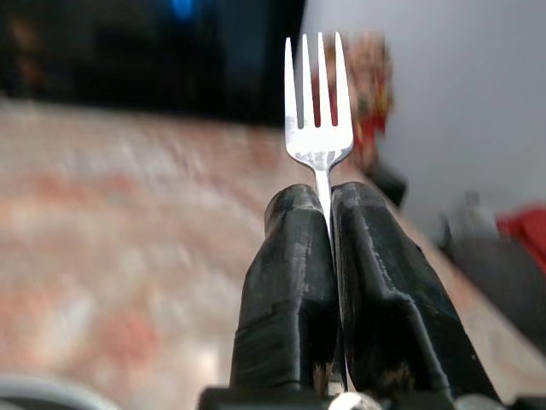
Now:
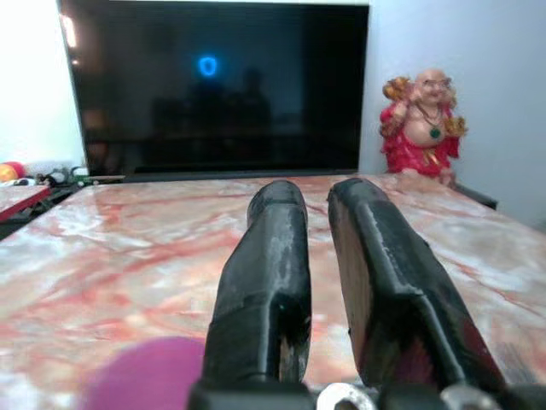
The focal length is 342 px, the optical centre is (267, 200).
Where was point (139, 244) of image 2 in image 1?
out of view
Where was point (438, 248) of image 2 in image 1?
hidden
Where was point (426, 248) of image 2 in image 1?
on the gripper
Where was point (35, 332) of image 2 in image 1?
out of view
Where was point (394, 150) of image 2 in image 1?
hidden
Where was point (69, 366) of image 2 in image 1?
out of view
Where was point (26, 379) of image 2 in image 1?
out of view
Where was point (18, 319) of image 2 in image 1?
out of view
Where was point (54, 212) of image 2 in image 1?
out of view
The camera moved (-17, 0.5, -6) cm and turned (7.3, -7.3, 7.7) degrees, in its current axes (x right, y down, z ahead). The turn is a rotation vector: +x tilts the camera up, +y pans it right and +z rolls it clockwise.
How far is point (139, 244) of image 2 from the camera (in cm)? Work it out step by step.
Match in image 1: out of view, so can't triangulate
Depth ≈ 53.5 cm
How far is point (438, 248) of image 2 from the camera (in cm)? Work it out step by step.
Match in image 1: hidden, so can't triangulate
Depth ≈ 50.5 cm
